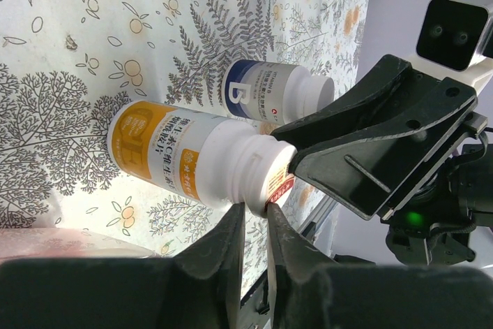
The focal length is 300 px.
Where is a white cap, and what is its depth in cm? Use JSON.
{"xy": [319, 85], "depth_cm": 22.5}
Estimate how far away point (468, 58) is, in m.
0.199
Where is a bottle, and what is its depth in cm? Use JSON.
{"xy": [194, 151], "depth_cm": 14.7}
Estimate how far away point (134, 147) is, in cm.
16.6
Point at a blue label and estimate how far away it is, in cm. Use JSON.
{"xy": [243, 66], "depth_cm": 25.2}
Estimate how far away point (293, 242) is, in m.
0.093
